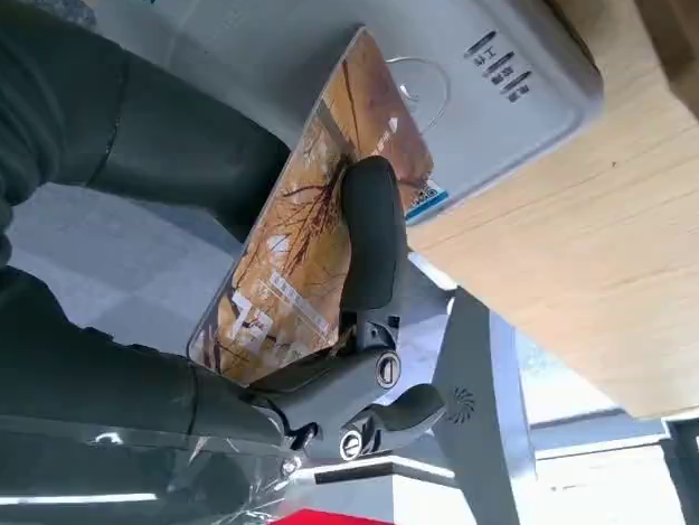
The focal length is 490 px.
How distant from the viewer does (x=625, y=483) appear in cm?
265.2

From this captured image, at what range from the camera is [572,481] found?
9.117 ft

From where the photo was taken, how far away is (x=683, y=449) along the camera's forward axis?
8.471 feet

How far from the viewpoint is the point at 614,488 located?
8.806 feet

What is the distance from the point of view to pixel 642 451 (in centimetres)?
258.3
